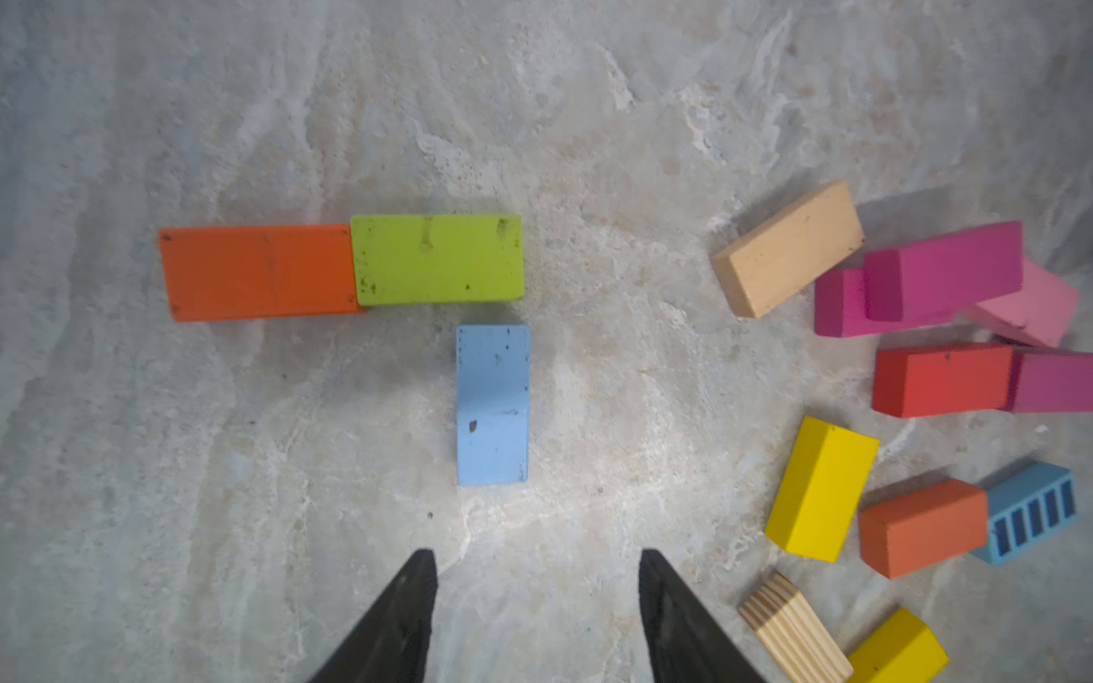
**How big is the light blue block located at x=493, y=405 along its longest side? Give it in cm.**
My estimate is 6.0 cm.

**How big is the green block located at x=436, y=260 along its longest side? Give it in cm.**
My estimate is 6.1 cm.

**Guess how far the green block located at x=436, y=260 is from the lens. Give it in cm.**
I'd say 14.0 cm.

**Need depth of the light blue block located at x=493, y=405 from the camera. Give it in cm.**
I'd estimate 15.0 cm.

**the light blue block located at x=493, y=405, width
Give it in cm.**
About 2.8 cm across.

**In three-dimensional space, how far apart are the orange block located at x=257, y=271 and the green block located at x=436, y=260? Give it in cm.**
Somewhere around 6.1 cm.

